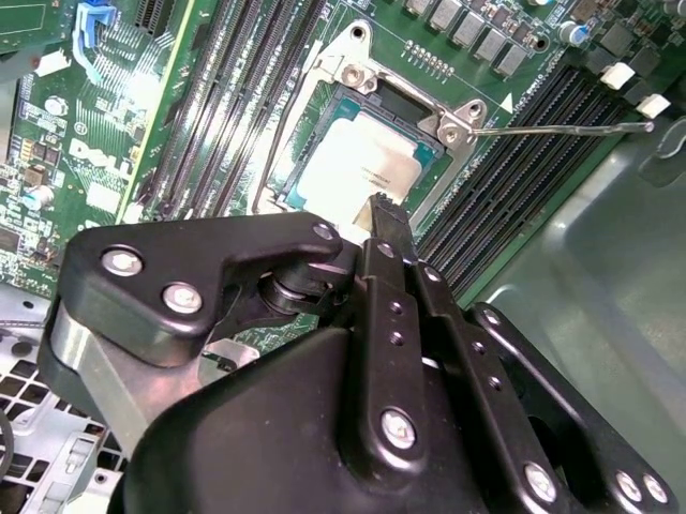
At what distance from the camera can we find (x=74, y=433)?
0.239 m

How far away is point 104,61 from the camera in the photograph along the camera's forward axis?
0.525ft

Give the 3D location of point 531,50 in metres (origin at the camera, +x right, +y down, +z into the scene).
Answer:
(0.072, -0.077, 0.159)

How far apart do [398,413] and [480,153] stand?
0.461 ft

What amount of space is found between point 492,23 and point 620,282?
10.7cm

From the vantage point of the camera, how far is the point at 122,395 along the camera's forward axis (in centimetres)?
6.6

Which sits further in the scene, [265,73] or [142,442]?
[265,73]

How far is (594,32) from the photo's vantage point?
0.155 m

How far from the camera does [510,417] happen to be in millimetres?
80

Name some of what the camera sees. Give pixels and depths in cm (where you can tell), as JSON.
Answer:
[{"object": "thin wire locking lever", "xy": [568, 129]}, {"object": "cpu", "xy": [360, 162], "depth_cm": 17.6}]

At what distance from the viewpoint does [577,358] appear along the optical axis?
158 millimetres

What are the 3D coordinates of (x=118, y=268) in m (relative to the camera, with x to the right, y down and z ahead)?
(-0.038, 0.003, 0.072)

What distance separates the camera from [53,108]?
0.168 m

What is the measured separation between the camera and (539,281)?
192mm

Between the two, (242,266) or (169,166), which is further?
(169,166)

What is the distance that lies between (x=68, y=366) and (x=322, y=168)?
0.402 ft

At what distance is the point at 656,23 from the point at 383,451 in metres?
0.184

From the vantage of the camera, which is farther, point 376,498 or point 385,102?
point 385,102
